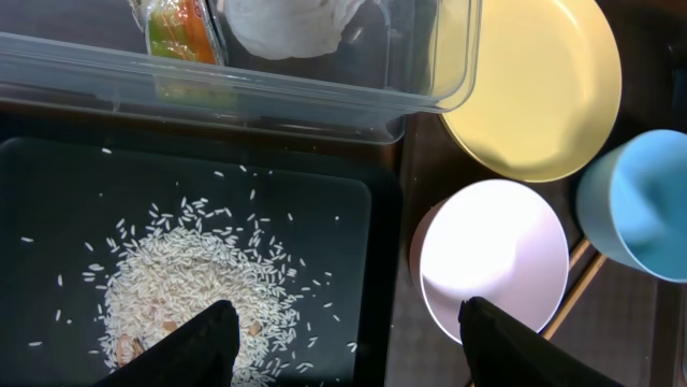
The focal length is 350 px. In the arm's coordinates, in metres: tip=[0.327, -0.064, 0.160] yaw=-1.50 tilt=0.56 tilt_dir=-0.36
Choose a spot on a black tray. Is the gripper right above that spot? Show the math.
Black tray: at (58, 172)
Spot straight below the gripper: (287, 249)
Gap right in the picture ≈ -0.147 m
Gap up in the picture ≈ 0.051 m
Picture right, in the arm's axes = (cos(yaw), sin(yaw)) = (cos(-1.50), sin(-1.50)) = (0.071, -0.997)
Picture up, in the arm's axes = (-sin(yaw), cos(yaw)) = (0.997, 0.071)
Move = gap right × picture right + gap up × picture up = -0.147 × (0.071, -0.997) + 0.051 × (0.997, 0.071) = (0.040, 0.150) m
Target = tip + move = (0.327, -0.064) + (0.040, 0.150) = (0.367, 0.086) m
Distance to move = √(0.040² + 0.150²) = 0.155 m
Lined up (within 0.02 m)? 0.155 ≥ 0.02, so no
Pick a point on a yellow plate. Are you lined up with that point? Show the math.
Yellow plate: at (530, 125)
Spot straight below the gripper: (287, 249)
Gap right in the picture ≈ 0.209 m
Gap up in the picture ≈ 0.106 m
Picture right, in the arm's axes = (cos(yaw), sin(yaw)) = (cos(-1.50), sin(-1.50)) = (0.071, -0.997)
Picture up, in the arm's axes = (-sin(yaw), cos(yaw)) = (0.997, 0.071)
Move = gap right × picture right + gap up × picture up = 0.209 × (0.071, -0.997) + 0.106 × (0.997, 0.071) = (0.121, -0.201) m
Target = tip + move = (0.327, -0.064) + (0.121, -0.201) = (0.448, -0.265) m
Distance to move = √(0.121² + (-0.201)²) = 0.235 m
Lined up (within 0.02 m)? 0.235 ≥ 0.02, so no
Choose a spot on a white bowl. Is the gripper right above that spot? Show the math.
White bowl: at (490, 245)
Spot straight below the gripper: (287, 249)
Gap right in the picture ≈ 0.166 m
Gap up in the picture ≈ 0.001 m
Picture right, in the arm's axes = (cos(yaw), sin(yaw)) = (cos(-1.50), sin(-1.50)) = (0.071, -0.997)
Picture up, in the arm's axes = (-sin(yaw), cos(yaw)) = (0.997, 0.071)
Move = gap right × picture right + gap up × picture up = 0.166 × (0.071, -0.997) + 0.001 × (0.997, 0.071) = (0.013, -0.165) m
Target = tip + move = (0.327, -0.064) + (0.013, -0.165) = (0.340, -0.229) m
Distance to move = √(0.013² + (-0.165)²) = 0.166 m
Lined up (within 0.02 m)? 0.166 ≥ 0.02, so no
